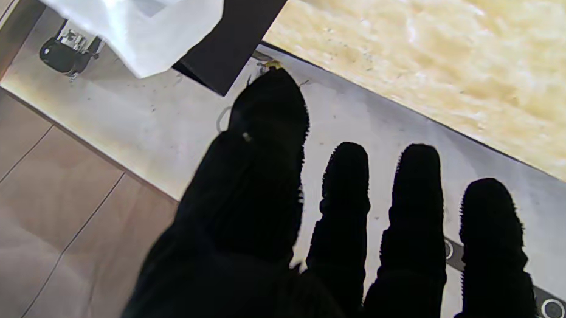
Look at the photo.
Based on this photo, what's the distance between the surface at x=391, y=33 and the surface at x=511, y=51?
About 11.7 centimetres apart.
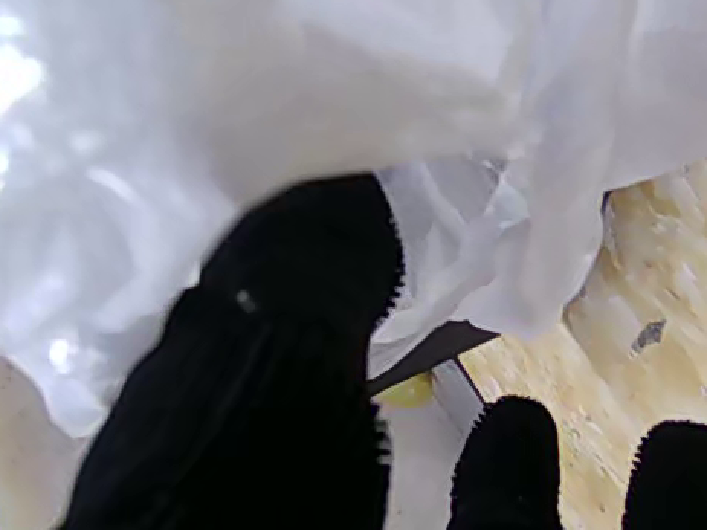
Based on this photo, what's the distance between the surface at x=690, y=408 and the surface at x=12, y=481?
About 43.2 centimetres apart.
